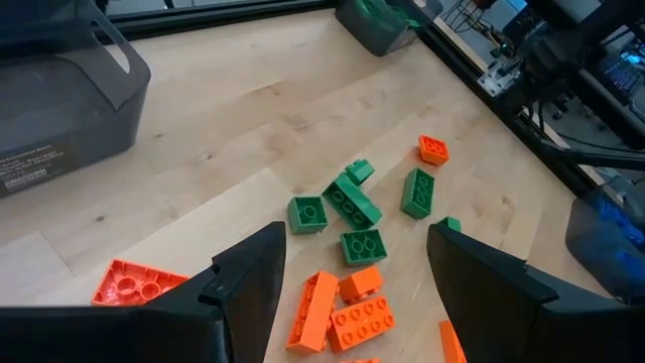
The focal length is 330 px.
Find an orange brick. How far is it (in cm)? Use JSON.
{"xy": [364, 321], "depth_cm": 30.0}
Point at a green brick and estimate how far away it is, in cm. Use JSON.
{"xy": [350, 202], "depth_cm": 35.8}
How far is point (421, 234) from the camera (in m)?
0.417
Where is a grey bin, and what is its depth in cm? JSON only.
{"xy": [73, 96], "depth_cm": 30.5}
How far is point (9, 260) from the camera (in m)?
0.226
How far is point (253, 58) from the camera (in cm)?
44.1
